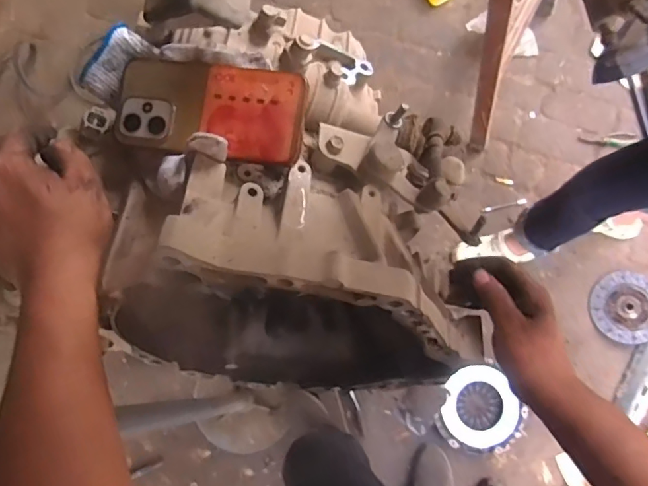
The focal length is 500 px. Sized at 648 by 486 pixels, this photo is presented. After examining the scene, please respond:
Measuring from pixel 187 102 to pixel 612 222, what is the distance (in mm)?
1392

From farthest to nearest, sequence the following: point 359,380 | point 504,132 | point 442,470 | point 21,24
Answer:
point 21,24
point 504,132
point 442,470
point 359,380

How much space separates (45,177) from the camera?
38.7 centimetres

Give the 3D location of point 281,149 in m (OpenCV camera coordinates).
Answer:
(-0.033, -0.074, 0.403)

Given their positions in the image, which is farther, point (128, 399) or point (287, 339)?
point (128, 399)

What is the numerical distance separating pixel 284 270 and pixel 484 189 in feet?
4.180

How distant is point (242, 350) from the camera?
0.598 m

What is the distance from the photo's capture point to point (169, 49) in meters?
0.428

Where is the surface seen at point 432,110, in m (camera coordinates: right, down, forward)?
(0.354, -0.428, 1.613)

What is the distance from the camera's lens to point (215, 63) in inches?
16.57

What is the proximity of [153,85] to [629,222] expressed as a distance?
4.772 ft

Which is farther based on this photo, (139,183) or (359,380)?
(359,380)

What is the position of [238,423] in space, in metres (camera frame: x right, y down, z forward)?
(-0.234, 0.498, 1.372)

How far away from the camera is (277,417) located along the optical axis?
140.4cm

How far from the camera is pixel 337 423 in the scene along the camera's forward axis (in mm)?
1268

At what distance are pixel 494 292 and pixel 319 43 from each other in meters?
0.313

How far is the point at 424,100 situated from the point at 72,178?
1.381 m

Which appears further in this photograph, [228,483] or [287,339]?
[228,483]

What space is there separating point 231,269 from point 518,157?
1388 millimetres

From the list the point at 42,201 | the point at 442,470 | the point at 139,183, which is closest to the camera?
the point at 42,201

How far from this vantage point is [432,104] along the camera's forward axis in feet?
5.278

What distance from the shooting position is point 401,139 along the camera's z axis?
51.0 centimetres

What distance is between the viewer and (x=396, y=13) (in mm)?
1629
